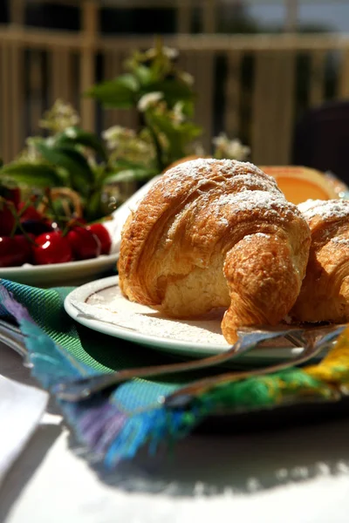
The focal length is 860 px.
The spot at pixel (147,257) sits 21.3 inches from the camera.
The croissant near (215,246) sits 20.4 inches from the camera.
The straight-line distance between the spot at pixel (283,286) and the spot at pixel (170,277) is 3.5 inches.
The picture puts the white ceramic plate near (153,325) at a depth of 20.1 inches.
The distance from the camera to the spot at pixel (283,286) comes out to 19.1 inches.
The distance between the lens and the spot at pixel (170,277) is 21.5 inches.
